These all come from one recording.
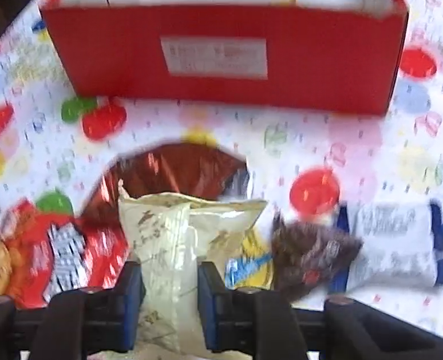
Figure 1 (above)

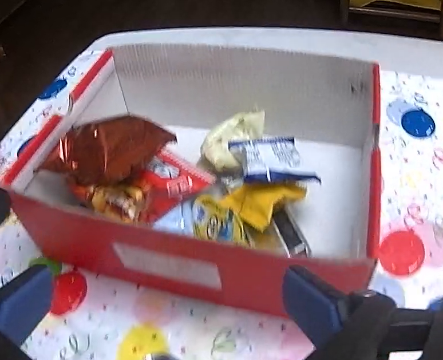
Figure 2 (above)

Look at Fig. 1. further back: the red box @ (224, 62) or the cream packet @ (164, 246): red box
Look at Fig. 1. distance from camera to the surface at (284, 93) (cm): 33.7
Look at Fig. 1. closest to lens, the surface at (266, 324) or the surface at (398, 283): surface at (266, 324)
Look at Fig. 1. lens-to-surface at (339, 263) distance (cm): 24.7
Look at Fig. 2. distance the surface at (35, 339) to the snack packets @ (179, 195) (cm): 18.2
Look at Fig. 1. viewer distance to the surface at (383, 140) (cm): 32.4
